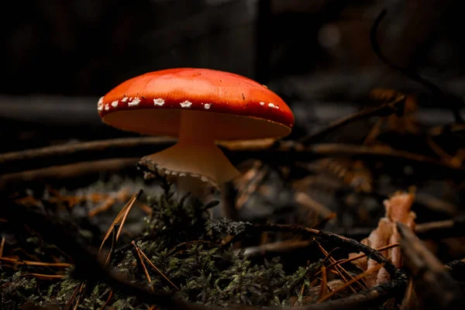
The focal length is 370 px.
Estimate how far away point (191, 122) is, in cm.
21.3
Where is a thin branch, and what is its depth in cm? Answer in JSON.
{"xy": [357, 117], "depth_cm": 23.6}
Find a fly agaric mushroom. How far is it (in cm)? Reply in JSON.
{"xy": [195, 119], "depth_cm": 21.1}
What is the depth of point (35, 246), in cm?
19.6
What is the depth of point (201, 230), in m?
0.184
